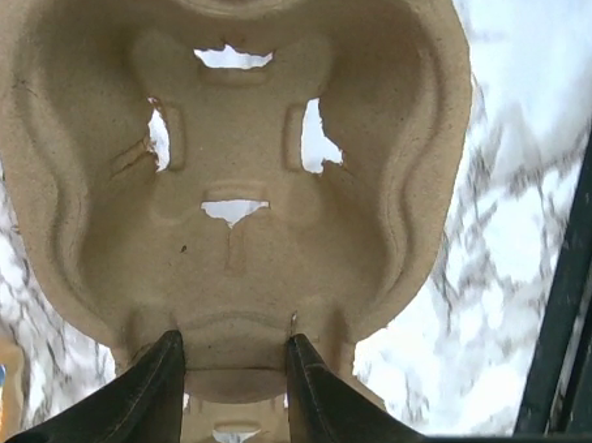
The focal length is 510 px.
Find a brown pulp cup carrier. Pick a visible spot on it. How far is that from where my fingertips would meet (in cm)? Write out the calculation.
Where the fingertips would meet: pixel (237, 345), depth: about 14.9 cm
Brown pulp cup carrier: pixel (91, 41), depth: about 11.2 cm
Ahead = object depth - fingertip depth = 11.2 - 14.9 = -3.7 cm
Right of the fingertips: about -3.0 cm
Down from the fingertips: about -7.2 cm
Distance = sqrt(ahead^2 + right^2 + down^2) = sqrt((-3.7)^2 + (-3.0)^2 + (-7.2)^2) = 8.6 cm
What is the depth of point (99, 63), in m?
0.118
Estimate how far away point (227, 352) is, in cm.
15.0
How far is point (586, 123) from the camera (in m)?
0.303
